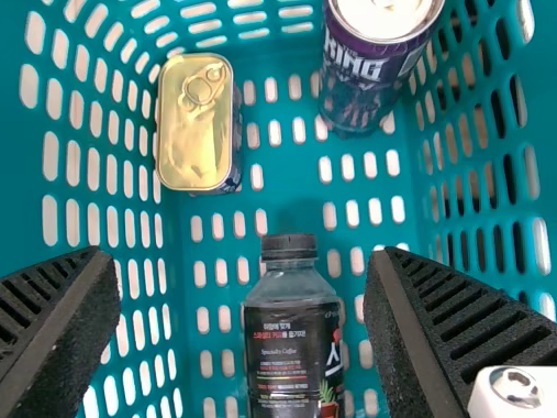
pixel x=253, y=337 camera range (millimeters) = 276
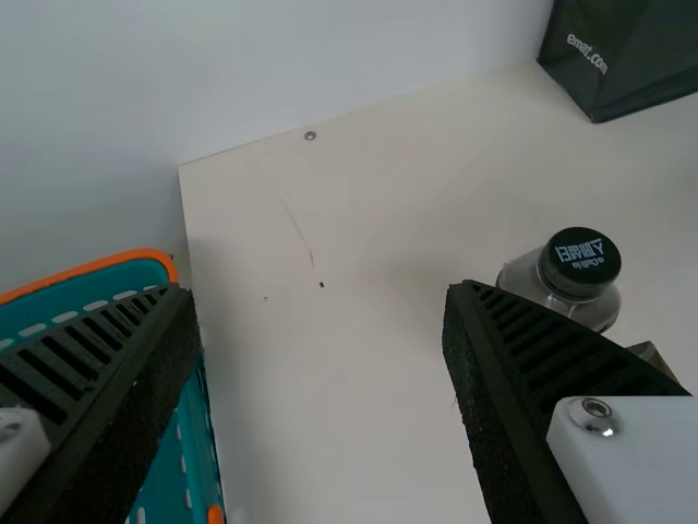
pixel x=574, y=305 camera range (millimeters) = 239
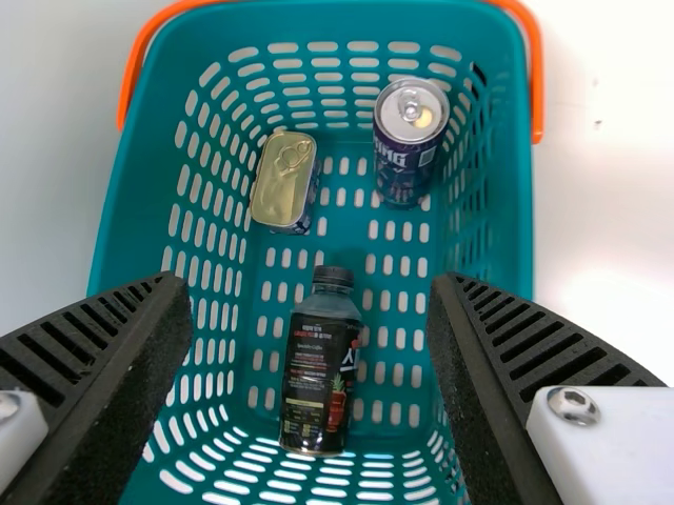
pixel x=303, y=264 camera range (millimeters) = 444
